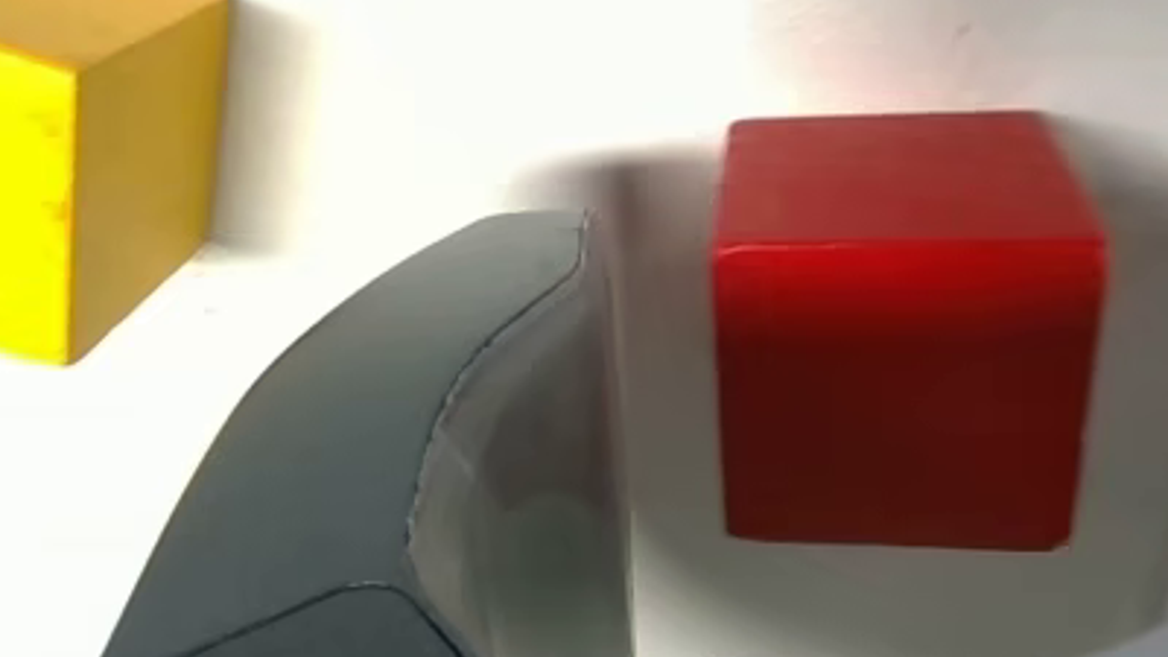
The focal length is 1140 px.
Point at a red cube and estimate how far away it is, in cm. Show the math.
Pixel: (909, 264)
Endpoints: (716, 329), (1096, 329)
Size in the image = 1096 − 716 = 380 px
True size ≈ 3.7 cm
Distance from the camera = focal length × true size / size in the image = 1140 × 3.7 / 380 = 11.1 cm
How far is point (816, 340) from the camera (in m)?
0.114
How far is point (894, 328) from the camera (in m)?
0.113
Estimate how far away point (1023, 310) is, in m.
0.110
